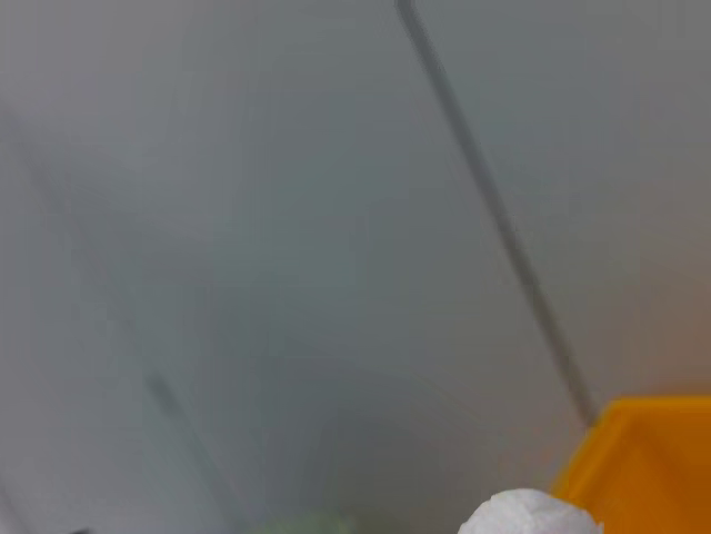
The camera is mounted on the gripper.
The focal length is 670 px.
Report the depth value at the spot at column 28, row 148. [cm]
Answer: 57.4 cm
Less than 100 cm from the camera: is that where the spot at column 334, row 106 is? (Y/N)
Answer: Y
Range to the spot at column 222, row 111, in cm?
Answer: 47.2 cm
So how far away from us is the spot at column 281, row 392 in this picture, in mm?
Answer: 548 mm
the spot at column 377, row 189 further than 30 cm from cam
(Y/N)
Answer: Y
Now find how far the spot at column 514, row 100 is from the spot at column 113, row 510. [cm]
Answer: 59.8 cm
